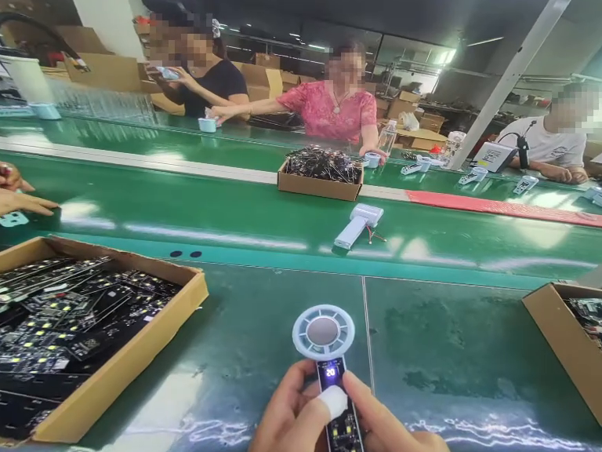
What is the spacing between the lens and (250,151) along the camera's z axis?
1294 millimetres

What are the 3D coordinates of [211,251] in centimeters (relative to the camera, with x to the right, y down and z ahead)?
(-14.0, 5.3, 44.3)

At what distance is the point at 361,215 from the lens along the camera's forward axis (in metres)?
0.502

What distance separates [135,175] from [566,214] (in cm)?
129.2

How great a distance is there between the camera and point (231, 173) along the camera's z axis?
66.7 cm

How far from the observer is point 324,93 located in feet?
3.456

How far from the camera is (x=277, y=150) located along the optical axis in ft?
4.113

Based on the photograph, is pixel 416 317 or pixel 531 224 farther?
pixel 531 224

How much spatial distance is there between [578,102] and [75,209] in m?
1.789

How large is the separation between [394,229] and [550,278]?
0.333 metres

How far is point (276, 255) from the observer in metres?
0.446

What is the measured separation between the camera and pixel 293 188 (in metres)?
0.622

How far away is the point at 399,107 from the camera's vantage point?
11.560 feet

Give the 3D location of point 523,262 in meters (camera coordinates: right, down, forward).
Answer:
(0.475, 0.107, 0.466)

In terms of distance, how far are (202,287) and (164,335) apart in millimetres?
65

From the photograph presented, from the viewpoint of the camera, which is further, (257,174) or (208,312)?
(257,174)

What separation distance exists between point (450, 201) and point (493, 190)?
29.95 inches

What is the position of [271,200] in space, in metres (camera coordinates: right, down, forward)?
(-0.068, -0.086, 0.626)

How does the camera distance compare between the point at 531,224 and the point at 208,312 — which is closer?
the point at 208,312

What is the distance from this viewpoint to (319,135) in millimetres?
1115

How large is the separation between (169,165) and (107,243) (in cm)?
36.0
